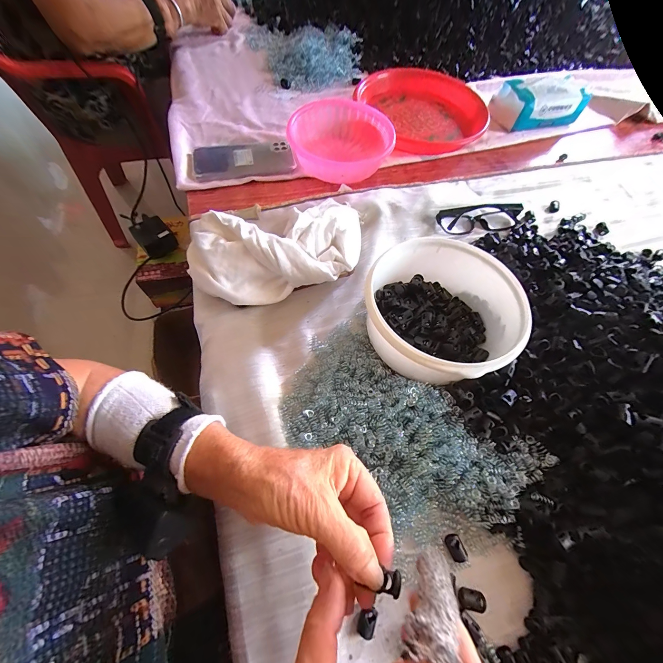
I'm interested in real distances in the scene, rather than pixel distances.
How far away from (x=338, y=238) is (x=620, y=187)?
0.552 meters

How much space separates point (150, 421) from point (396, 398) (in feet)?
0.722

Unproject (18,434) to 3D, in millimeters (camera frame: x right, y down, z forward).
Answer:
(-217, 71, 200)

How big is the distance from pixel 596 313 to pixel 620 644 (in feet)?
0.902

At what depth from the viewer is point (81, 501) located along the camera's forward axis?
205mm

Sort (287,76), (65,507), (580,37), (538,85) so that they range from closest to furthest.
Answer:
(65,507)
(538,85)
(287,76)
(580,37)

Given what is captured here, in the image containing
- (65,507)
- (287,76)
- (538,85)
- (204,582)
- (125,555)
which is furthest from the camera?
(287,76)

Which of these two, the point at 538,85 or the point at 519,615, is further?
the point at 538,85

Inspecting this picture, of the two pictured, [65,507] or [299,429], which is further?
[299,429]

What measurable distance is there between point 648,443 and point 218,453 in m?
0.345

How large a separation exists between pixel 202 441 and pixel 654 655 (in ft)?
1.219

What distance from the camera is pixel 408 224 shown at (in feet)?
1.431

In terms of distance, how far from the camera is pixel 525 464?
10.66 inches

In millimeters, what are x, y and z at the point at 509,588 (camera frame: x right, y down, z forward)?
(157, 227, 255)

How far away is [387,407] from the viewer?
0.291 meters

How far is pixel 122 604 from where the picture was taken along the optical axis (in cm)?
21.9

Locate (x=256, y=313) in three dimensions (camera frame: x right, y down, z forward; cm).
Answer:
(-9.2, -2.2, 35.6)

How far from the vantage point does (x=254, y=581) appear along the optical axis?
24.5cm

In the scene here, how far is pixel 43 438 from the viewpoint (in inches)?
8.70

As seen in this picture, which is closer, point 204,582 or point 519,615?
point 519,615

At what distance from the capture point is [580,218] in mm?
464

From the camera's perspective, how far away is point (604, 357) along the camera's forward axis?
269mm
